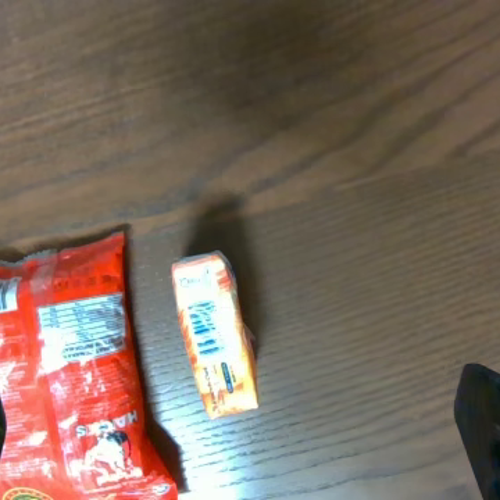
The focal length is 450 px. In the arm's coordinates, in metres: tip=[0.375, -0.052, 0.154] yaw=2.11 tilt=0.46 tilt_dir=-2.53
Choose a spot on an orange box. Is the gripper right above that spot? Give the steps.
Orange box: at (211, 324)
Going straight down, the gripper lands at: (227, 331)
Error right in the picture ~ -0.007 m
Error up in the picture ~ 0.003 m
Picture right, in the arm's axes = (cos(yaw), sin(yaw)) = (cos(2.11), sin(2.11)) = (-0.513, 0.858)
Picture up, in the arm's axes = (-sin(yaw), cos(yaw)) = (-0.858, -0.513)
Move = error right * picture right + error up * picture up = -0.007 * (-0.513, 0.858) + 0.003 * (-0.858, -0.513) = (0.001, -0.008) m
Target = tip + move = (0.375, -0.052) + (0.001, -0.008) = (0.376, -0.060) m
Length of the move = sqrt(0.001**2 + (-0.008)**2) = 0.008 m
Lined up (within 0.02 m)? 0.008 < 0.02, so yes
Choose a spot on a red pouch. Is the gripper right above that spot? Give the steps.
Red pouch: at (32, 313)
Going straight down, the gripper lands at: (227, 331)
Error right in the picture ~ -0.102 m
Error up in the picture ~ 0.005 m
Picture right, in the arm's axes = (cos(yaw), sin(yaw)) = (cos(2.11), sin(2.11)) = (-0.513, 0.858)
Picture up, in the arm's axes = (-sin(yaw), cos(yaw)) = (-0.858, -0.513)
Move = error right * picture right + error up * picture up = -0.102 * (-0.513, 0.858) + 0.005 * (-0.858, -0.513) = (0.048, -0.090) m
Target = tip + move = (0.375, -0.052) + (0.048, -0.090) = (0.423, -0.142) m
Length of the move = sqrt(0.048**2 + (-0.090)**2) = 0.102 m
Lined up (within 0.02 m)? 0.102 >= 0.02, so no
